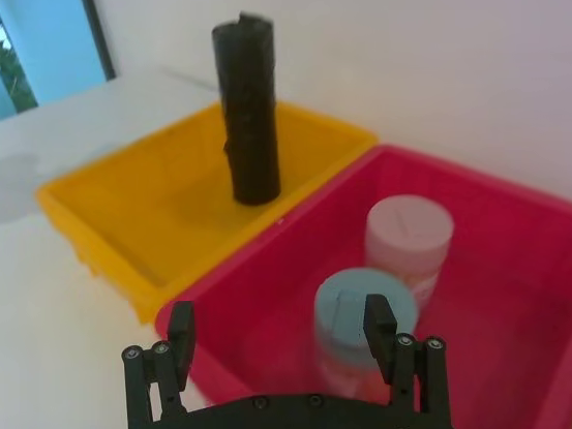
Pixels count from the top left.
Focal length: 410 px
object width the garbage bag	4 cm
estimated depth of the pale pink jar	24 cm
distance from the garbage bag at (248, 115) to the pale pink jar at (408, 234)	17 cm
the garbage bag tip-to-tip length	17 cm
